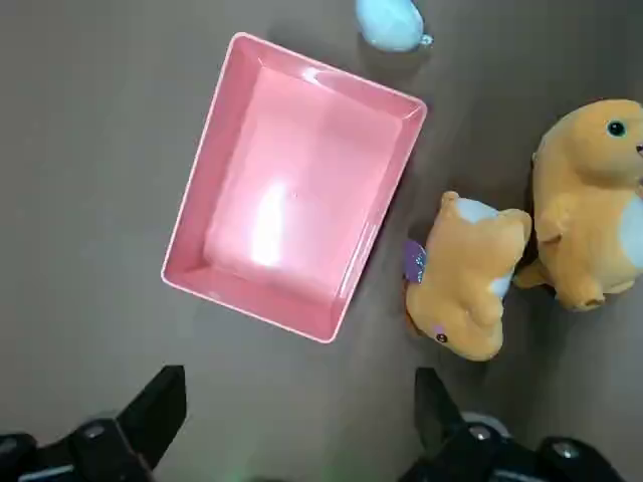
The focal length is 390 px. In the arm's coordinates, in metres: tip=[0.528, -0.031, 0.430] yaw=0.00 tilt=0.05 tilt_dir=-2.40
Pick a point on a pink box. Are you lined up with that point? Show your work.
Pink box: at (306, 143)
Going straight down, the gripper lands at: (332, 235)
Offset right in the image ≈ -0.036 m
Offset up in the image ≈ 0.133 m
Image right, in the arm's axes = (cos(yaw), sin(yaw)) = (cos(0.00), sin(0.00)) = (1.000, 0.000)
Image up, in the arm's axes = (-sin(yaw), cos(yaw)) = (0.000, 1.000)
Move = offset right · image right + offset up · image up = -0.036 · (1.000, 0.000) + 0.133 · (0.000, 1.000) = (-0.036, 0.133) m
Target = tip + move = (0.528, -0.031) + (-0.036, 0.133) = (0.492, 0.102) m
Distance to move = √((-0.036)² + 0.133²) = 0.138 m
Lined up (within 0.02 m)? 0.138 ≥ 0.02, so no
